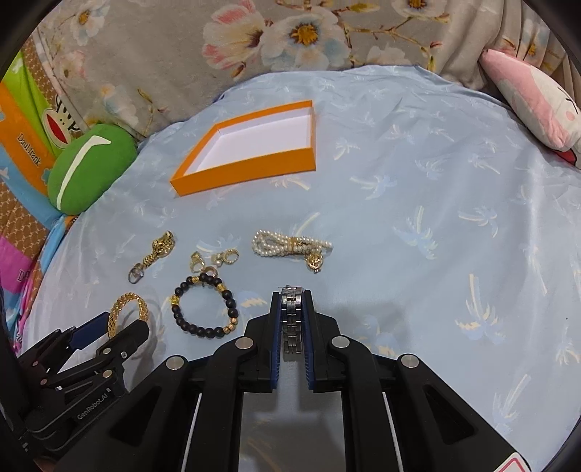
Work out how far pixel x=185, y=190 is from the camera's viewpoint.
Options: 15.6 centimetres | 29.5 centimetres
29.5 centimetres
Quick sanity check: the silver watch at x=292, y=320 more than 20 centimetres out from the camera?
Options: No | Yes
No
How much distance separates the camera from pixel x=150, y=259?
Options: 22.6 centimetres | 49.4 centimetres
22.6 centimetres
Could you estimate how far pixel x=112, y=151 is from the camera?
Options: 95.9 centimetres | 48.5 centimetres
48.5 centimetres
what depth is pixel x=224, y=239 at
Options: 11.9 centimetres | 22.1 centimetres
22.1 centimetres
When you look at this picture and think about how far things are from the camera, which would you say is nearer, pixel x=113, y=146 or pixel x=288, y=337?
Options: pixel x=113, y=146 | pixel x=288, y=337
pixel x=288, y=337
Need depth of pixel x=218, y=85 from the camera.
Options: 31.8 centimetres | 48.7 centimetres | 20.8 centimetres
48.7 centimetres
